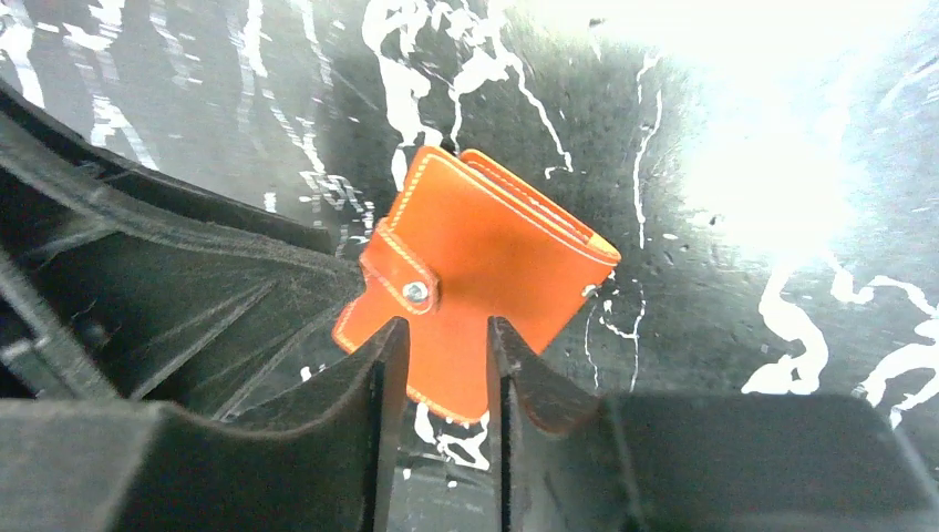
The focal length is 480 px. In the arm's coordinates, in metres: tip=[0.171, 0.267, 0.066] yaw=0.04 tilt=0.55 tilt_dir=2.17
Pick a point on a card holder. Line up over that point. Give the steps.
Card holder: at (477, 254)
Spot straight below the gripper: (479, 278)
Gap right in the picture ≈ -0.001 m
Gap up in the picture ≈ 0.010 m
Picture right, in the arm's axes = (cos(yaw), sin(yaw)) = (cos(0.04), sin(0.04)) = (0.999, 0.040)
Picture up, in the arm's axes = (-sin(yaw), cos(yaw)) = (-0.040, 0.999)
Move = gap right × picture right + gap up × picture up = -0.001 × (0.999, 0.040) + 0.010 × (-0.040, 0.999) = (-0.001, 0.010) m
New position = tip + move = (0.171, 0.267) + (-0.001, 0.010) = (0.170, 0.277) m
Distance to move = √((-0.001)² + 0.010²) = 0.010 m
Lined up before the move (within 0.02 m)? 0.010 < 0.02, so yes
